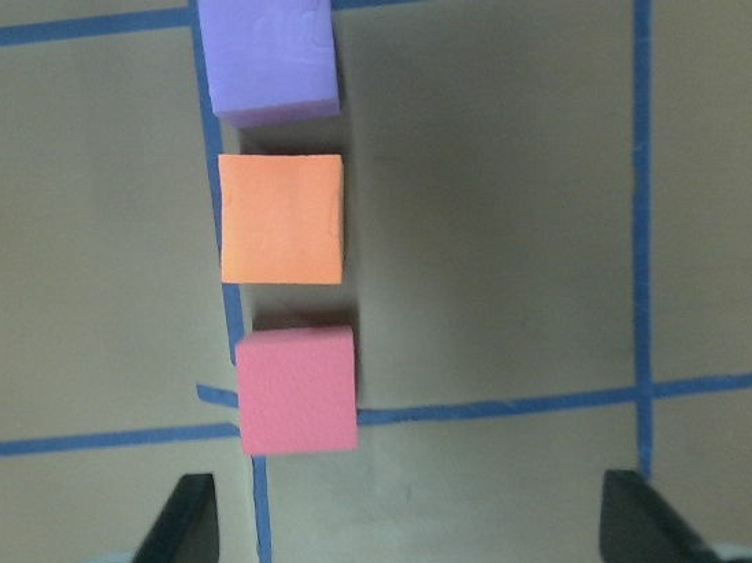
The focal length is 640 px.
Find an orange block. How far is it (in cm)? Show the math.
Pixel: (280, 199)
Edges: (280, 156), (280, 282)
Apparent size = 282 - 156 = 126 px
Physical size ≈ 6.0 cm
Distance from the camera = focal length × physical size / apparent size = 640 × 6.0 / 126 = 30.5 cm
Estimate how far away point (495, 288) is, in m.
0.375
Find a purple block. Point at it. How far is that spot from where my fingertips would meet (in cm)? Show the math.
Where the fingertips would meet: pixel (409, 482), depth ≈ 15.9 cm
Purple block: pixel (271, 58), depth ≈ 29.3 cm
Ahead = object depth - fingertip depth = 29.3 - 15.9 = 13.4 cm
Right of the fingertips ≈ -5.3 cm
Down from the fingertips ≈ -16.2 cm
Straight-line distance = √(ahead² + right² + down²) = √(13.4² + (-5.3)² + (-16.2)²) = 21.7 cm
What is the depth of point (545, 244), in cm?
37.1
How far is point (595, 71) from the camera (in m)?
0.354
